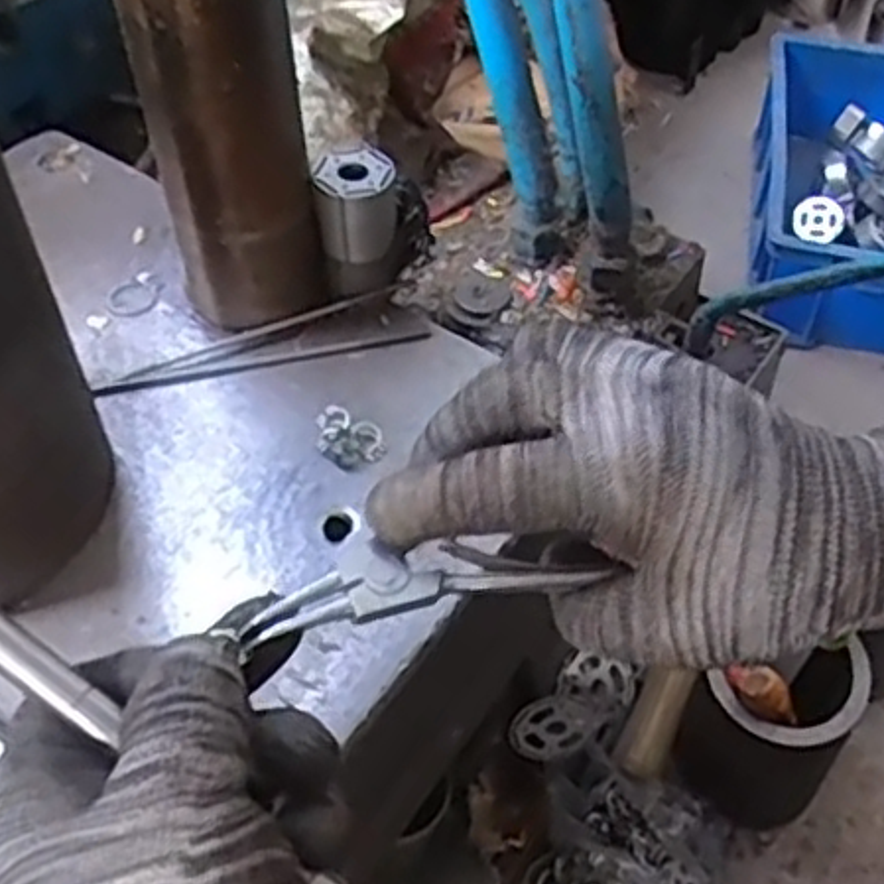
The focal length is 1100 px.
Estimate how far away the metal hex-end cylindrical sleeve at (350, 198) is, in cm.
53.1
